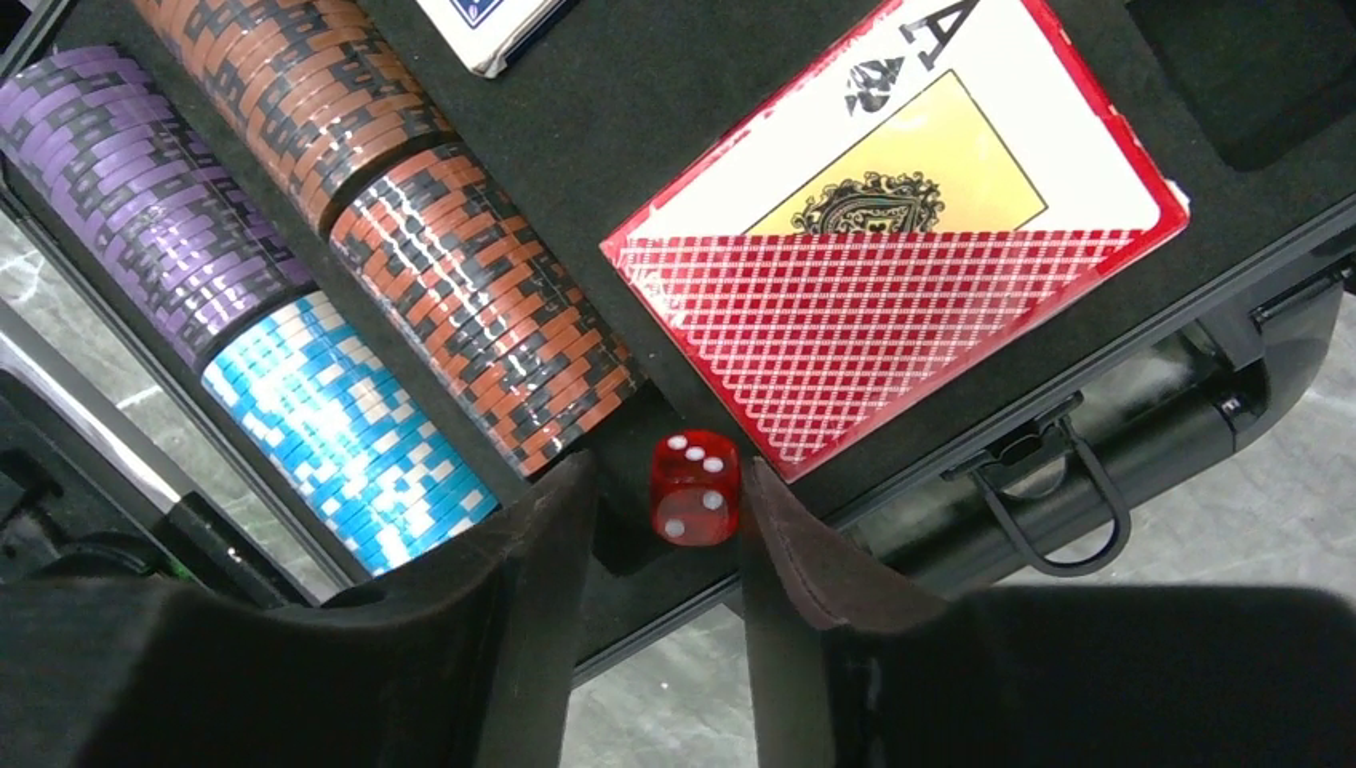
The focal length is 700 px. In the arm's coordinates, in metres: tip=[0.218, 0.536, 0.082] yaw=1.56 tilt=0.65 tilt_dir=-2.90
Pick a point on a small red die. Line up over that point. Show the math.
Small red die: at (694, 471)
Going straight down, the gripper lands at: (663, 467)
Offset right in the picture ~ 0.008 m
Offset up in the picture ~ 0.001 m
Picture right, in the arm's axes = (cos(yaw), sin(yaw)) = (cos(1.56), sin(1.56)) = (0.011, 1.000)
Picture up, in the arm's axes = (-sin(yaw), cos(yaw)) = (-1.000, 0.011)
Move = offset right * picture right + offset up * picture up = 0.008 * (0.011, 1.000) + 0.001 * (-1.000, 0.011) = (-0.001, 0.008) m
New position = tip + move = (0.218, 0.536) + (-0.001, 0.008) = (0.217, 0.544) m
Length of the move = sqrt((-0.001)**2 + 0.008**2) = 0.008 m
Lined up before the move (within 0.02 m)? 0.008 < 0.02, so yes
